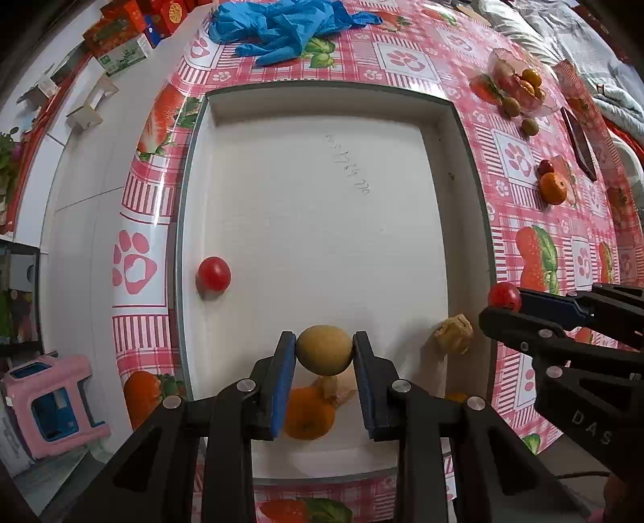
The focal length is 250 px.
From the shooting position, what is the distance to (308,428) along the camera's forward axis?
0.436 ft

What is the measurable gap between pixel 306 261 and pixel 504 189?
0.214 m

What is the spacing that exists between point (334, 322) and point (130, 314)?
0.487ft

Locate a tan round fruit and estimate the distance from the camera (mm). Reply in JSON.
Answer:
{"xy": [324, 349], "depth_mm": 108}

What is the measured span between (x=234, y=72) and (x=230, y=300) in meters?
0.233

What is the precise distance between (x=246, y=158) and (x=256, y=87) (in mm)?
61

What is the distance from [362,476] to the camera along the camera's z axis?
0.433 feet

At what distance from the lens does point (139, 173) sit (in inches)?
5.41

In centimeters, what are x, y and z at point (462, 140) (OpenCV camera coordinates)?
(11.5, -11.2, 16.1)

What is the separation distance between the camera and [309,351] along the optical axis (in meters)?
0.110

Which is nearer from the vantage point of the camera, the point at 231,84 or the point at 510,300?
the point at 510,300

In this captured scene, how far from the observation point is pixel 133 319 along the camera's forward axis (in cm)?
13.7

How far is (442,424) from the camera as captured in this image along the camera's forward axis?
2.47 inches

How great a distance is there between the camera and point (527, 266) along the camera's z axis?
19.1 centimetres

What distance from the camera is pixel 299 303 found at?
0.168m

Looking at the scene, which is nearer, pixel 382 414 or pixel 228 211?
pixel 382 414

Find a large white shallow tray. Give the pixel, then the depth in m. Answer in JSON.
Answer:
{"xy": [314, 225], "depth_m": 0.173}

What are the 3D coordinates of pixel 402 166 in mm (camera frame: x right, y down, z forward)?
(64, -89, 183)
